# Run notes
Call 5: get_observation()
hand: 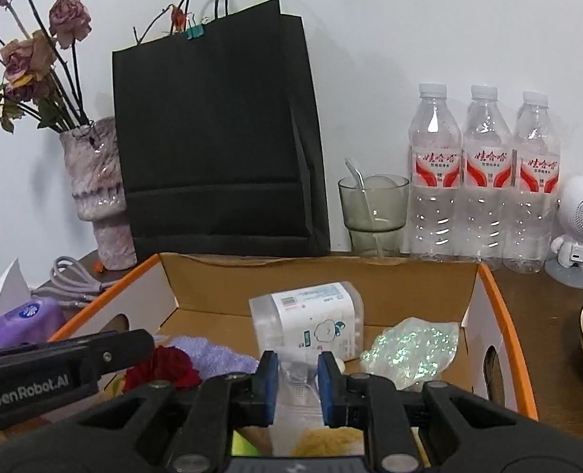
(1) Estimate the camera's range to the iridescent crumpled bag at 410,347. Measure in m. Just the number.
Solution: 0.218
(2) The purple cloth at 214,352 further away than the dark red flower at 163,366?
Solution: Yes.
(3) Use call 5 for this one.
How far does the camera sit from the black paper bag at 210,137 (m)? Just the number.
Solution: 0.391
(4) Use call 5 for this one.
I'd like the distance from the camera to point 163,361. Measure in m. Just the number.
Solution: 0.217
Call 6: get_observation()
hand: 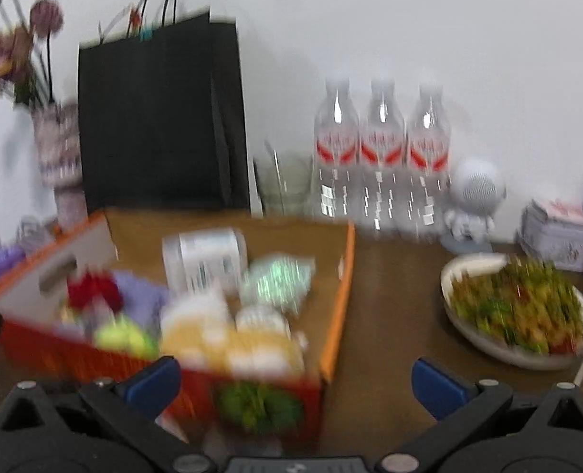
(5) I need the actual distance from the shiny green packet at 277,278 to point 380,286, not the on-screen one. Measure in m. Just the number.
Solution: 0.139
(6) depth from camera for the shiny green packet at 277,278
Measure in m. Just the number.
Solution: 0.311
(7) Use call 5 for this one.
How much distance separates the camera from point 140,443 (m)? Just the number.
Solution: 0.058
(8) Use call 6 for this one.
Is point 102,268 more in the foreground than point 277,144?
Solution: Yes.
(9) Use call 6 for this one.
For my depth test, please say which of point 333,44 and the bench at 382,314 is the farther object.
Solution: point 333,44
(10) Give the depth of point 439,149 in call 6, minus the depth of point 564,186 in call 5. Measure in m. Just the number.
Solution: 0.096
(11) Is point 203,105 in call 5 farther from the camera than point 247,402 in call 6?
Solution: Yes.
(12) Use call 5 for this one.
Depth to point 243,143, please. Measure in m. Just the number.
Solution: 0.380
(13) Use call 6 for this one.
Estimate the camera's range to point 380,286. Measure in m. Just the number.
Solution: 0.390
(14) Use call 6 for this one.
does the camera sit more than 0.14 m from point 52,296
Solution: Yes.
